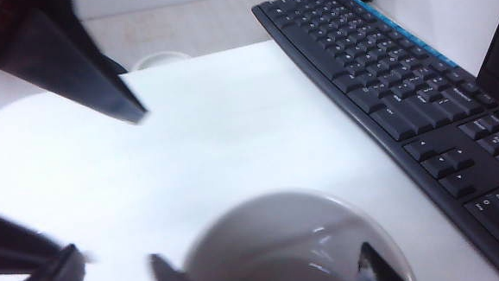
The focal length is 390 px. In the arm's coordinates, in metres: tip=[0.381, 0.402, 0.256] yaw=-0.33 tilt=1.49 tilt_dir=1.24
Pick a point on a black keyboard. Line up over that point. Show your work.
Black keyboard: at (408, 89)
Going straight down, the gripper lands: below the picture
Error right in the picture ≈ 0.151 m
Error up in the picture ≈ 0.255 m
Picture right, in the arm's axes = (cos(yaw), sin(yaw)) = (cos(-0.33), sin(-0.33)) = (0.946, -0.324)
Picture up, in the arm's axes = (-sin(yaw), cos(yaw)) = (0.324, 0.946)
Move = error right × picture right + error up × picture up = 0.151 × (0.946, -0.324) + 0.255 × (0.324, 0.946) = (0.225, 0.192) m
New position = tip + move = (0.381, 0.402) + (0.225, 0.192) = (0.606, 0.594) m
Distance to move = √(0.225² + 0.192²) = 0.296 m
Lined up before moving (within 0.02 m)? 0.296 ≥ 0.02, so no
